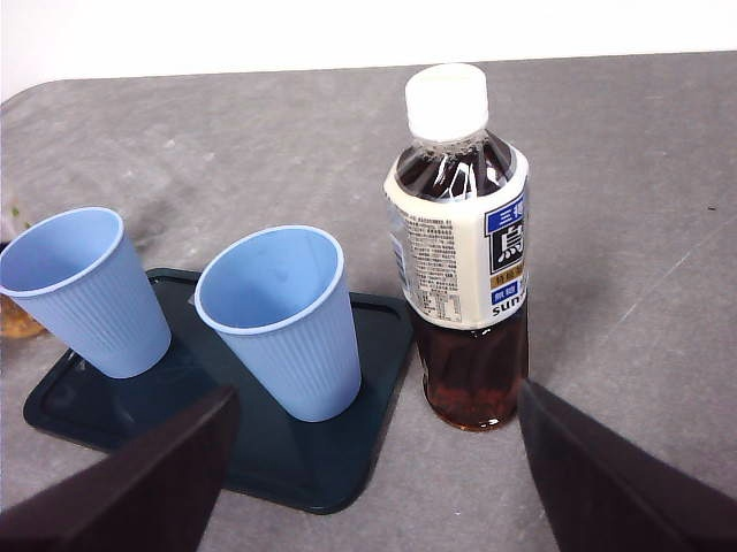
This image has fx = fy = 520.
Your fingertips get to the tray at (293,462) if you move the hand 2.0 inches to the left, 5.8 inches down and 5.8 inches forward.
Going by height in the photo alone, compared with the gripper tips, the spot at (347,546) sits lower.
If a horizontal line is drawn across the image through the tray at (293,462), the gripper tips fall above it.
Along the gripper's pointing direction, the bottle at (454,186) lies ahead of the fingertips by 3.7 inches.
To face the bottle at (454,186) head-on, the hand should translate 1.1 inches to the right and 1.2 inches up.
